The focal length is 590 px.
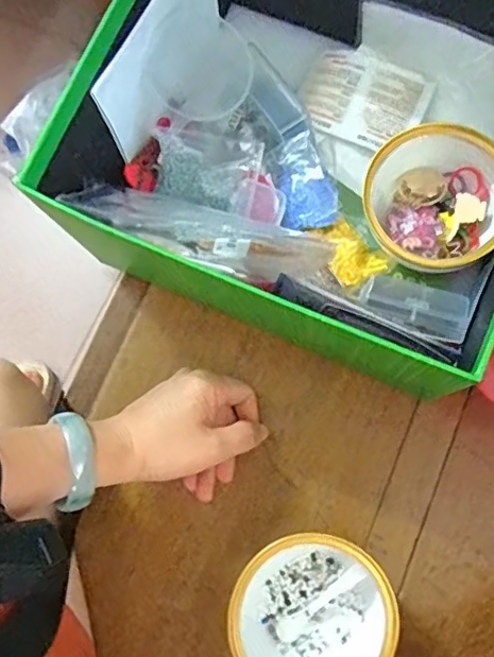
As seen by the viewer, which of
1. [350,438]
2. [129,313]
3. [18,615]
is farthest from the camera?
[129,313]

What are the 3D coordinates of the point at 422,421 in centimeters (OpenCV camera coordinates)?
(12.7, 6.8, 42.0)

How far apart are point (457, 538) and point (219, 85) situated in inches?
15.30

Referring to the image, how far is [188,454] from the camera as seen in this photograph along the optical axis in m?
0.379

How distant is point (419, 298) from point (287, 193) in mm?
121

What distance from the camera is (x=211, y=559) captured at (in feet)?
1.386

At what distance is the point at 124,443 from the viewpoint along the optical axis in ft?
1.215

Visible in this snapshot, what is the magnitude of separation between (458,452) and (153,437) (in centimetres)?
21.3

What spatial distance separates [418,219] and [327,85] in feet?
0.443

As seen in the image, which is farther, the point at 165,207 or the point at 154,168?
the point at 154,168

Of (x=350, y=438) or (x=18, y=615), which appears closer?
(x=18, y=615)

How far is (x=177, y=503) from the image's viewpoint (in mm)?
432

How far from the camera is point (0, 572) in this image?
282mm

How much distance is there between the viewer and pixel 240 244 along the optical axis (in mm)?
356

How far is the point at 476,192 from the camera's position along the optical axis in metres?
0.413

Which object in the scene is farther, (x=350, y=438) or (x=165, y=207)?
(x=350, y=438)

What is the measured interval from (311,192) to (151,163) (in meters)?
0.119

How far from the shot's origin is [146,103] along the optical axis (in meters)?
0.426

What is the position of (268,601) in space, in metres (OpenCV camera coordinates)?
(0.015, 0.184, 0.399)

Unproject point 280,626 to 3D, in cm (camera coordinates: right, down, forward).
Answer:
(2.3, 19.8, 39.1)

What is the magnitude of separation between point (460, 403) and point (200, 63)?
12.68 inches

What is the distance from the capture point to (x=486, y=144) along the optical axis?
0.376 meters

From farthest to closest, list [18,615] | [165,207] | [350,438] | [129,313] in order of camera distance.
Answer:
[129,313] > [350,438] > [165,207] > [18,615]
